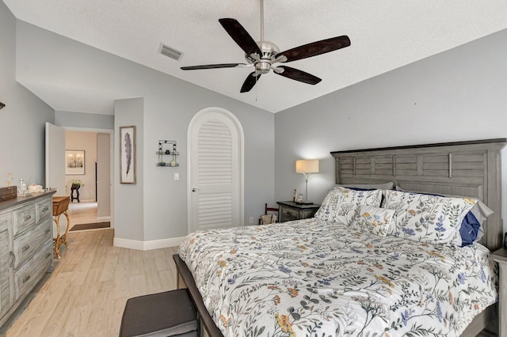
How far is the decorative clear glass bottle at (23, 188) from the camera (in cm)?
309.2
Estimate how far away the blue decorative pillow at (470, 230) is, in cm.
206.6
